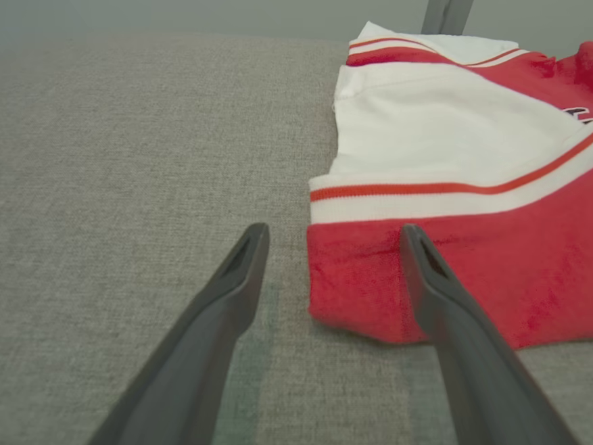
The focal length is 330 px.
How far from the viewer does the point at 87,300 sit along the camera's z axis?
0.408 feet

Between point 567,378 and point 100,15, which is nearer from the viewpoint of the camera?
point 567,378

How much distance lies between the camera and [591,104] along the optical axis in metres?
0.207

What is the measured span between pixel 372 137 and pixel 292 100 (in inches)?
2.84

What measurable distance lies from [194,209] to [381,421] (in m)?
0.110

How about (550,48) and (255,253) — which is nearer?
(255,253)

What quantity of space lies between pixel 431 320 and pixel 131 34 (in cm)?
34.3

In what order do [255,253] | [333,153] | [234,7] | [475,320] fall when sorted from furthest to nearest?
[234,7]
[333,153]
[255,253]
[475,320]

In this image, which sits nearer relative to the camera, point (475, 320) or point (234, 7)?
point (475, 320)

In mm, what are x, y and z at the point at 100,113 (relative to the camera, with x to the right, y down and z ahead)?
(-116, -65, 203)

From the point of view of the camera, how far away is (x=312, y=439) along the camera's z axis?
0.317ft

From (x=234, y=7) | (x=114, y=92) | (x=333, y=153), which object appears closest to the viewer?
(x=333, y=153)

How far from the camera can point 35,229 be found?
14.6cm

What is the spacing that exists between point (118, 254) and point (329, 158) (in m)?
0.106

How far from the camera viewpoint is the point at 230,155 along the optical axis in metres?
0.174

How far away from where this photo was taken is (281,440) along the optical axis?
97 mm

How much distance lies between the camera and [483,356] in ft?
0.205

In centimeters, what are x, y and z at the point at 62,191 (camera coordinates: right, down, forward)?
(-10.8, -1.4, 16.0)

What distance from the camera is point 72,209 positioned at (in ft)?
0.500

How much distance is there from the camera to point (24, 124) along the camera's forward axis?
19.8 cm

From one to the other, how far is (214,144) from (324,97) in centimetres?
8.1

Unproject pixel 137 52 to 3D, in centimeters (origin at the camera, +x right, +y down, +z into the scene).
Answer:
(-12.6, -13.6, 26.8)

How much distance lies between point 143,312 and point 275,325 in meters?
0.047
